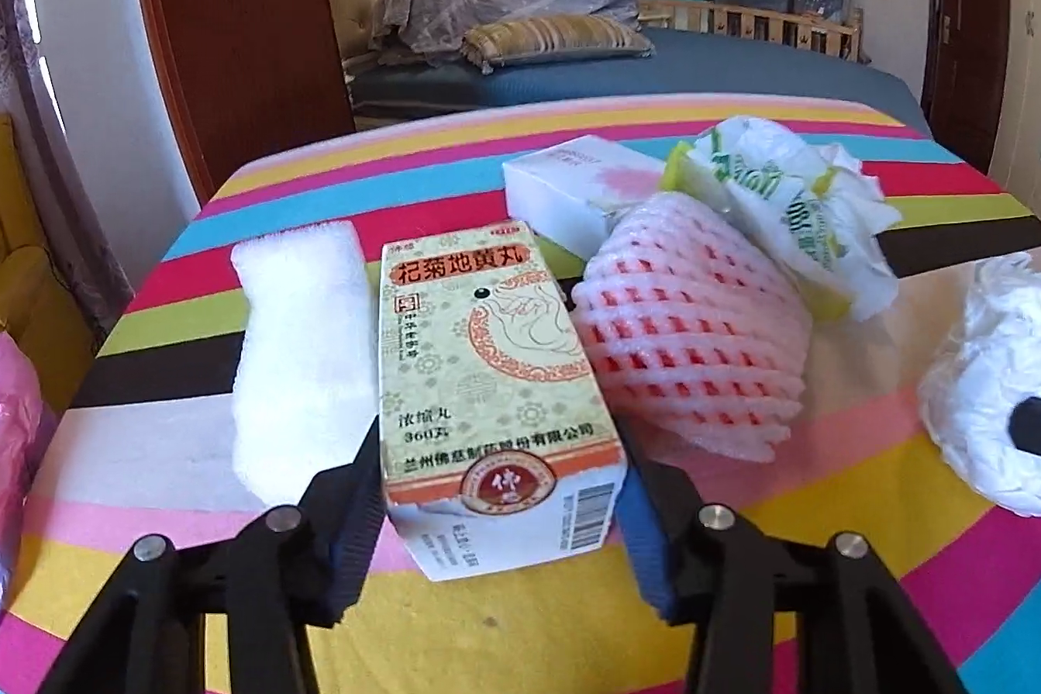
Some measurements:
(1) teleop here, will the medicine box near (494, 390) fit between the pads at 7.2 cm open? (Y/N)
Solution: Y
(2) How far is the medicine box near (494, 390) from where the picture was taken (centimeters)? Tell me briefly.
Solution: Roughly 10.7 cm from the viewpoint.
